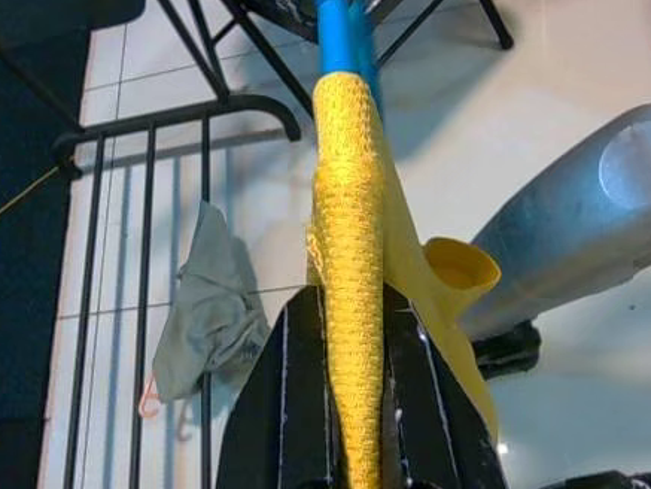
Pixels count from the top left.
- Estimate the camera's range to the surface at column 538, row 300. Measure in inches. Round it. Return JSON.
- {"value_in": 18}
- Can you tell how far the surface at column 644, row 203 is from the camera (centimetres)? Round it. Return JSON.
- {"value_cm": 34}
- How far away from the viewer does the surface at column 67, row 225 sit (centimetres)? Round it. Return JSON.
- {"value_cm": 122}
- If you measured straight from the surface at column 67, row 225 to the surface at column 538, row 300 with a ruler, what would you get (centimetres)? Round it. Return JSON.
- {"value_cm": 102}
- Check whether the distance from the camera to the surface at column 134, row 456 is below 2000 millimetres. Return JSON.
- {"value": true}
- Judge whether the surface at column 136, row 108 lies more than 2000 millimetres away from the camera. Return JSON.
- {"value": false}
